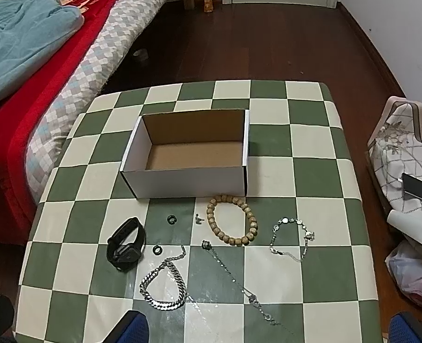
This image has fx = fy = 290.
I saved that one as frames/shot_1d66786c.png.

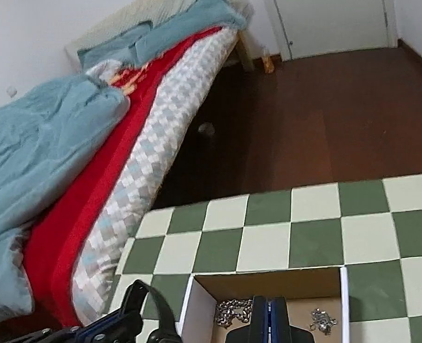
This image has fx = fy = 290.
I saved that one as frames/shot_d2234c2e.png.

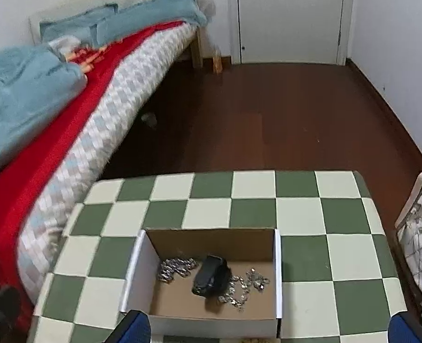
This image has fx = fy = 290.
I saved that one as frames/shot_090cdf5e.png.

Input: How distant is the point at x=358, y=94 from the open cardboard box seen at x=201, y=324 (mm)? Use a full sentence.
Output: The open cardboard box seen at x=201, y=324 and the point at x=358, y=94 are 1888 millimeters apart.
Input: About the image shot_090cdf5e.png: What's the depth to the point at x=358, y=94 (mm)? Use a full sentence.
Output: The distance between the lens and the point at x=358, y=94 is 1721 millimeters.
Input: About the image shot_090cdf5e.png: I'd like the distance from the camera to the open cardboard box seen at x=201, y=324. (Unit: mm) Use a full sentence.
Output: Looking through the camera, the open cardboard box seen at x=201, y=324 is about 278 millimeters away.
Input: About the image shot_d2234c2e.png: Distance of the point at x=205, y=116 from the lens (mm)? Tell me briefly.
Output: The camera depth at the point at x=205, y=116 is 1855 millimeters.
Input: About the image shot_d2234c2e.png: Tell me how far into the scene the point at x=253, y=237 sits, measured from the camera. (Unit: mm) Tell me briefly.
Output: The camera depth at the point at x=253, y=237 is 417 millimeters.
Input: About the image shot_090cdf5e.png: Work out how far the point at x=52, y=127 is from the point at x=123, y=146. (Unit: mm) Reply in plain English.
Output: Straight-line distance, the point at x=52, y=127 to the point at x=123, y=146: 777 millimeters.
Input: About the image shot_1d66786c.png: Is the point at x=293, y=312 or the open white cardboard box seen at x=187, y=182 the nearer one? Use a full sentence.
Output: Of the point at x=293, y=312 and the open white cardboard box seen at x=187, y=182, nearest the camera position is the point at x=293, y=312.
